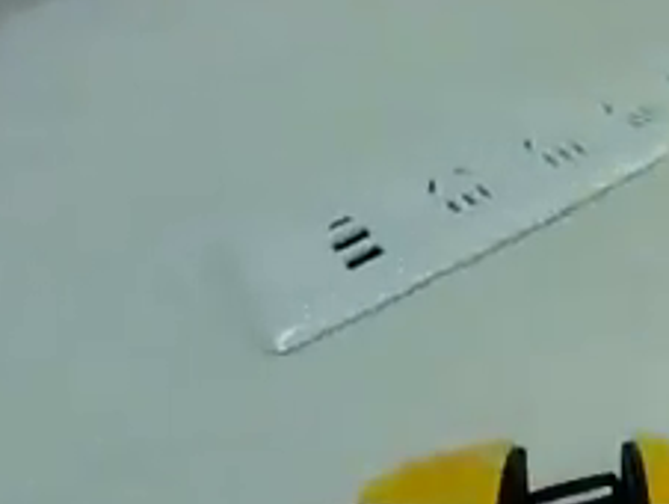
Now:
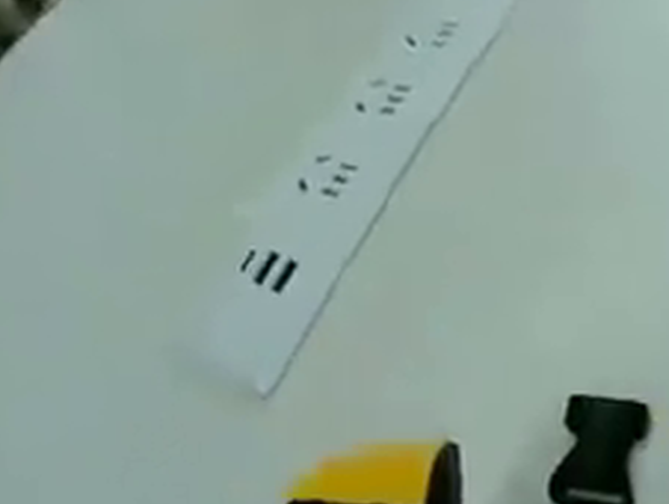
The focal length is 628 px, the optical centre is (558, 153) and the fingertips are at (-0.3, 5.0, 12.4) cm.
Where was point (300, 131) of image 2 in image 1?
[454, 141]
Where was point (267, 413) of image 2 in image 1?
[277, 369]
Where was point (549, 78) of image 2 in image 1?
out of view
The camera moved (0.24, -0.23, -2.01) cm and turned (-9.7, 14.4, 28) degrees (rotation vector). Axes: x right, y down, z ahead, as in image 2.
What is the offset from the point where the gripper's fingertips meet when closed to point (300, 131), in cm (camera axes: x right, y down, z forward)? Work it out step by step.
In image 1: (454, 141)
Lens distortion: too large to triangulate
Depth ≈ 24.5 cm
Right of the camera ≈ -10.7 cm
Down from the camera ≈ -0.9 cm
Offset = (right, down, depth) - fingertips = (-10.7, -0.9, 24.5) - (-0.3, 5.0, 12.4) = (-10.4, -5.9, 12.1) cm
Would the fingertips close on that exact spot? no
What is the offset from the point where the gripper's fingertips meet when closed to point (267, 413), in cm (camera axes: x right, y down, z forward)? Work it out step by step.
In image 1: (277, 369)
Lens distortion: too large to triangulate
Depth ≈ 16.1 cm
Right of the camera ≈ -8.6 cm
Down from the camera ≈ 7.7 cm
Offset = (right, down, depth) - fingertips = (-8.6, 7.7, 16.1) - (-0.3, 5.0, 12.4) = (-8.3, 2.7, 3.7) cm
Would the fingertips close on that exact spot? no
